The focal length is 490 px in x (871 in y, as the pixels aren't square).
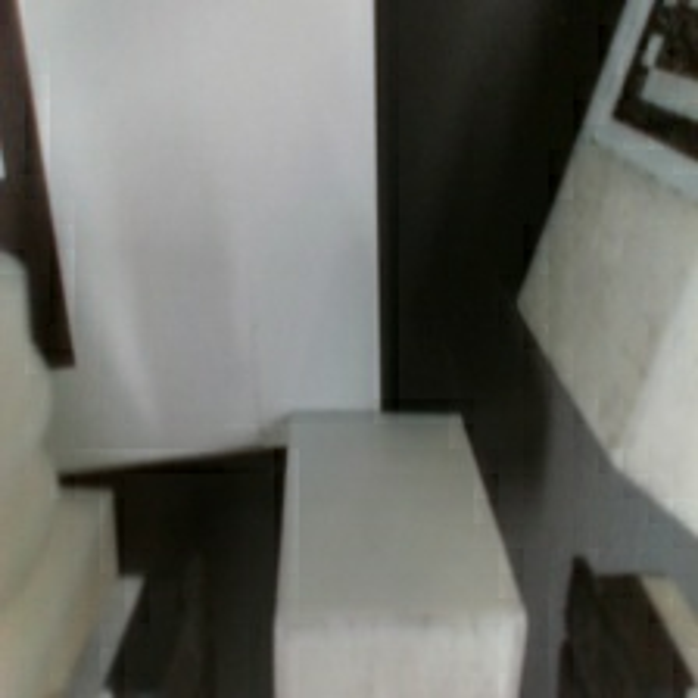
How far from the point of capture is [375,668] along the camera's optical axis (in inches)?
2.43

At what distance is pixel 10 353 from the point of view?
67mm

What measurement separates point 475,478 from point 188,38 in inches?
2.25

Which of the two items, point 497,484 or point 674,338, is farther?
point 497,484

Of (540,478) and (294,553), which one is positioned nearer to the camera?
(294,553)

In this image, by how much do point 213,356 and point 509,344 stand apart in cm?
5.2

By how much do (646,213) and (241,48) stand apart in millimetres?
58

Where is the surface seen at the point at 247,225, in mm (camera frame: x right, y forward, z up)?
(-17, 79, 11)

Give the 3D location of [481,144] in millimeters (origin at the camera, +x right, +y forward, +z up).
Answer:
(21, 80, 18)

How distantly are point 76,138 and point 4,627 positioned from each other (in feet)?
0.131

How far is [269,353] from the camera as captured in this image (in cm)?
8.4

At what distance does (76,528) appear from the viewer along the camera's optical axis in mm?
71

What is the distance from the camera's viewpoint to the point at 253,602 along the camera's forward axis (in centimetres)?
9.5

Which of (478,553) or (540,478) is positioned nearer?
(478,553)

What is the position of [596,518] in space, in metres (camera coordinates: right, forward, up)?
(0.047, 0.096, -0.019)

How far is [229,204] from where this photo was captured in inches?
3.08

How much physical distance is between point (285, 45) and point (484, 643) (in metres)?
0.055

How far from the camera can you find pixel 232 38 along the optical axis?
0.073 metres

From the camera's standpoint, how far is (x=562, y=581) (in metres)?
0.099

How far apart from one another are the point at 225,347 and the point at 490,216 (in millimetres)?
46

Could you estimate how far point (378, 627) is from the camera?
61mm
